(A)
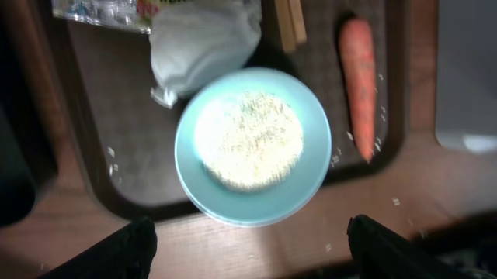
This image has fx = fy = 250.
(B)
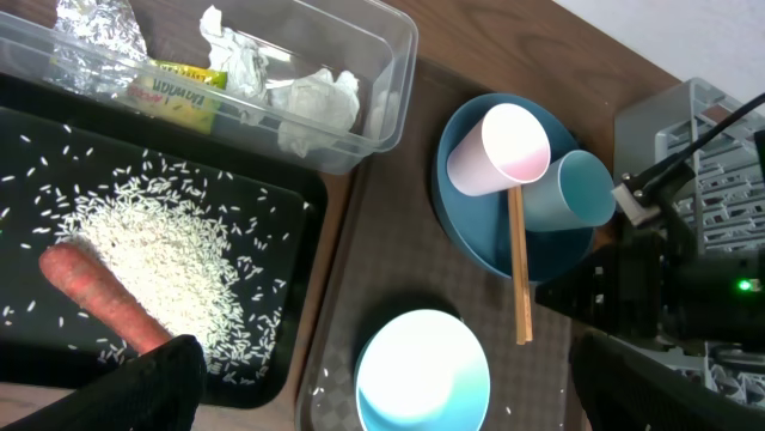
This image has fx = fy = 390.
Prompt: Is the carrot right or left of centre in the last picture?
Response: left

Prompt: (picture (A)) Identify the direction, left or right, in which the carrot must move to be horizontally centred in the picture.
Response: left

